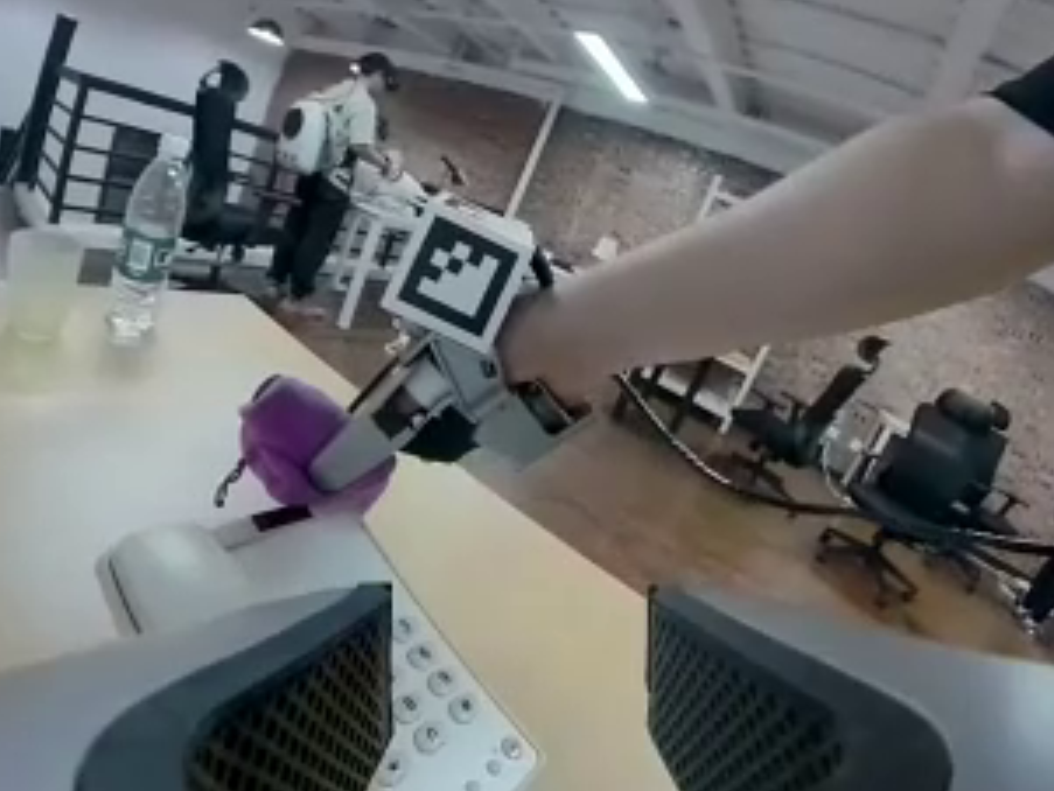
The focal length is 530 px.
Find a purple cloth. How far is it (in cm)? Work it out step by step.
Pixel: (288, 421)
Edge pixels: (268, 492), (345, 415)
Apparent span = √((345 - 268)² + (492 - 415)²) = 109 px
Actual span ≈ 6.8 cm
Distance from the camera = focal length × actual span / apparent span = 530 × 6.8 / 109 = 33.1 cm
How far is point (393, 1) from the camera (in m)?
4.60
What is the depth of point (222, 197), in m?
2.36
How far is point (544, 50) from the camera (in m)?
4.72
